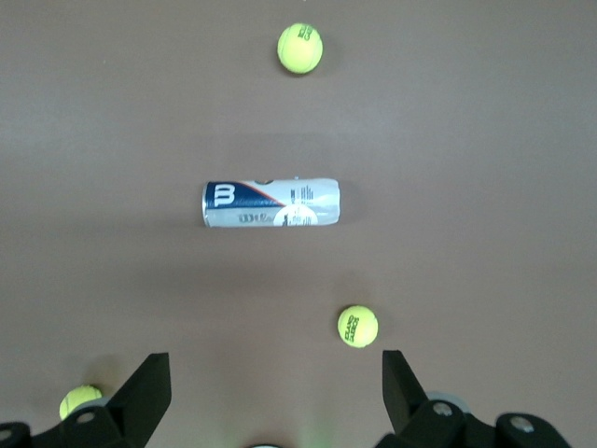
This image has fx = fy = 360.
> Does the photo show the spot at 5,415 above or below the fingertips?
below
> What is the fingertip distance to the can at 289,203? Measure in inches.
roughly 15.7 inches
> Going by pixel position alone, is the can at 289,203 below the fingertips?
no
